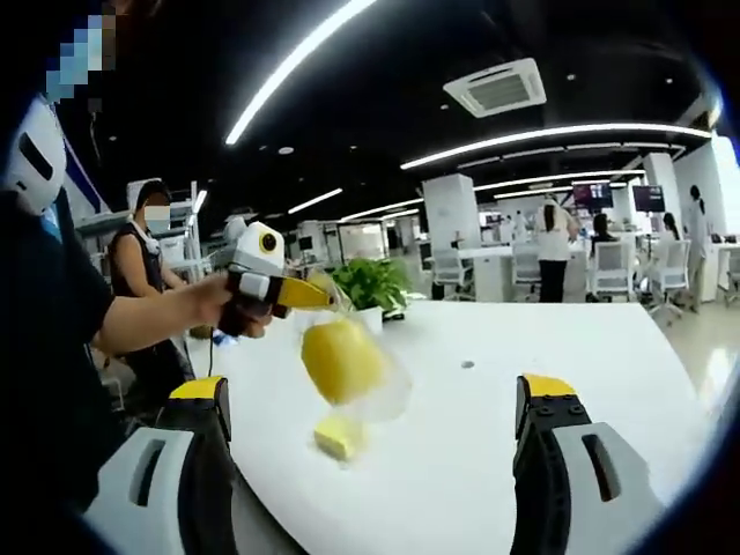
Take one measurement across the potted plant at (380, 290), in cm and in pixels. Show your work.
Real size ≈ 23.6 cm
Edges: (357, 259), (395, 310)
Apparent size = √((395 - 357)² + (310 - 259)²) = 64 px
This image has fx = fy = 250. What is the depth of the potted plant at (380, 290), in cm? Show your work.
Distance from the camera = focal length × real size / apparent size = 250 × 23.6 / 64 = 92.2 cm
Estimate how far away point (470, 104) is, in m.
1.96
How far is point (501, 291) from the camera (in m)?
2.91
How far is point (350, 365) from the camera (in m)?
0.18
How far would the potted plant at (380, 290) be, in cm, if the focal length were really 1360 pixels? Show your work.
Distance from the camera = focal length × real size / apparent size = 1360 × 23.6 / 64 = 501.5 cm
